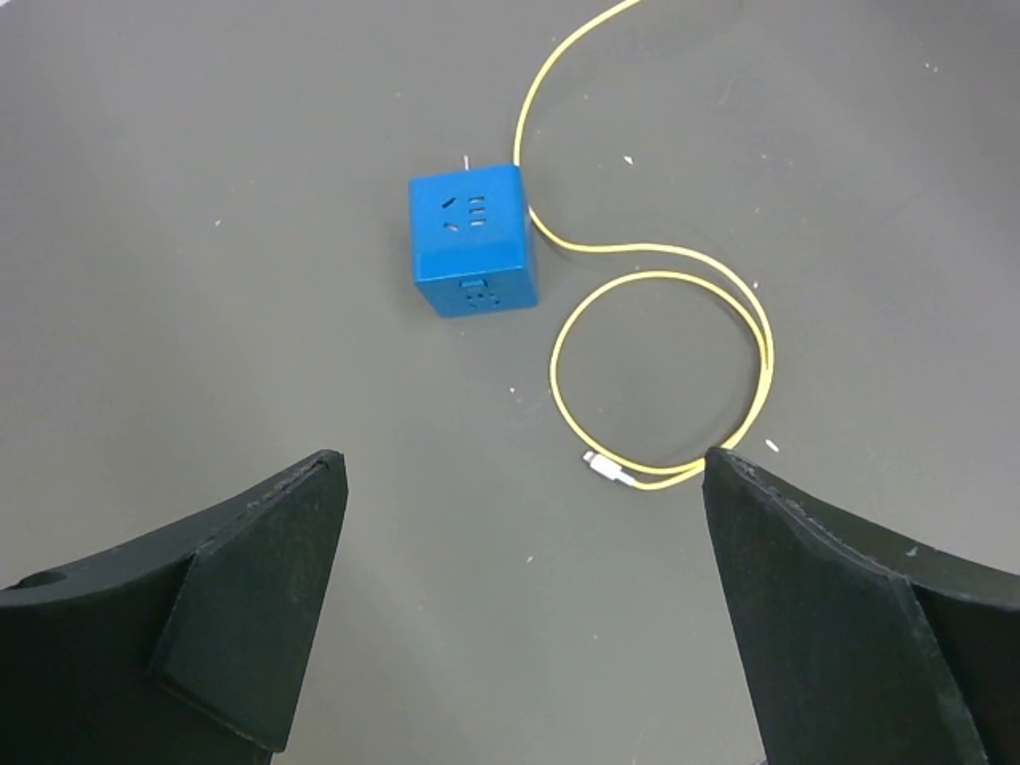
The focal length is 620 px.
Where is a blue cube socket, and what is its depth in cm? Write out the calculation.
Position in the image: (472, 254)
Endpoints: (462, 172), (480, 311)
Size in pixels = √((480 - 462)² + (311 - 172)²) = 140 px
Real size ≈ 7.5 cm
Distance = focal length · real size / size in pixels = 620 · 7.5 / 140 = 33.2 cm
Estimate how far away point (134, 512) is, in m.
0.37
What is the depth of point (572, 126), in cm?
38.3
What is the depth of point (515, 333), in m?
0.36
